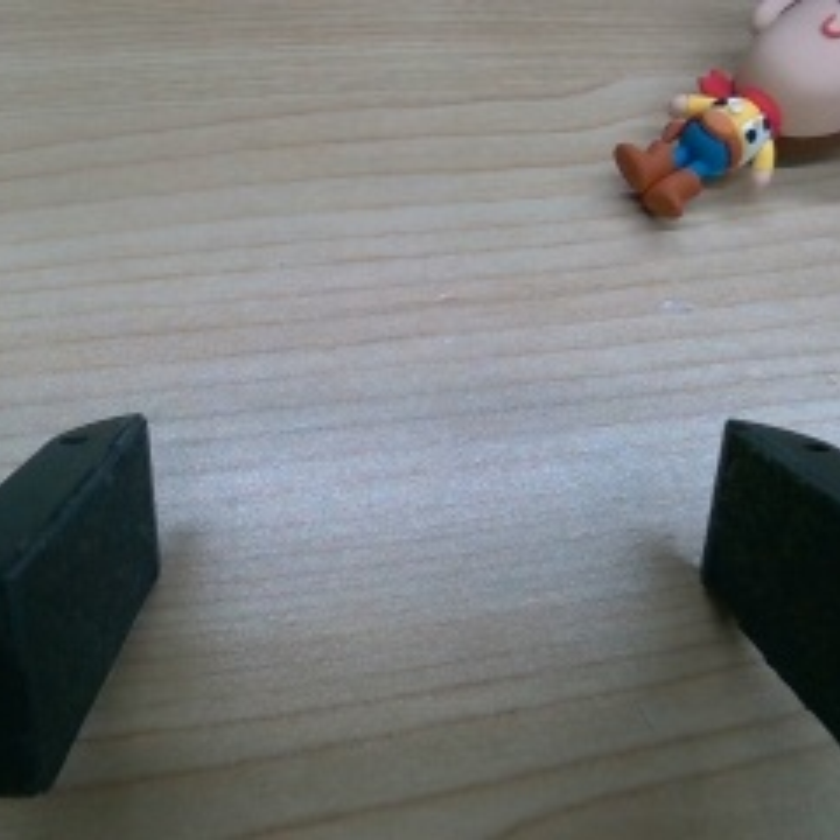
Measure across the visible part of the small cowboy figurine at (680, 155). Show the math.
True size: about 2.8 cm
Edge pixels: (625, 176), (779, 118)
Size in the image = sqrt((779 - 625)^2 + (176 - 118)^2) = 165 px
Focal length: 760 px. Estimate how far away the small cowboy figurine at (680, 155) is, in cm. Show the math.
Distance = focal length * true size / size in the image = 760 * 2.8 / 165 = 12.9 cm
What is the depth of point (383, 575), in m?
0.103
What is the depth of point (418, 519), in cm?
10.7
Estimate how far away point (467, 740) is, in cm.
9.3
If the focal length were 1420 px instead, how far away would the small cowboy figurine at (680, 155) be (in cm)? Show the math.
Distance = focal length * true size / size in the image = 1420 * 2.8 / 165 = 24.1 cm
